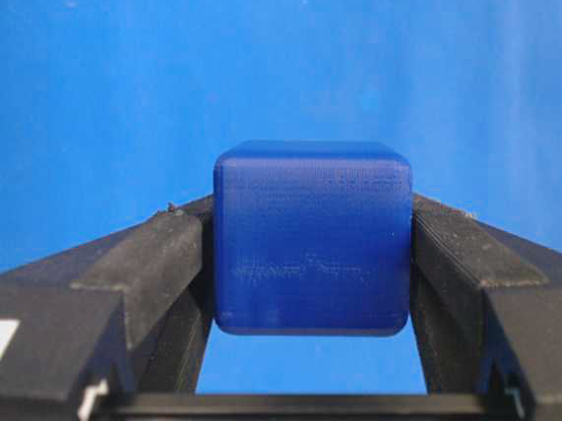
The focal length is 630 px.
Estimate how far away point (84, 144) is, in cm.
35.8
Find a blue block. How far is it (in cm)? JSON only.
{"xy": [312, 236], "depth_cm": 13.1}
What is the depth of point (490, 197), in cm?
36.7
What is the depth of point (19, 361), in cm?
9.0
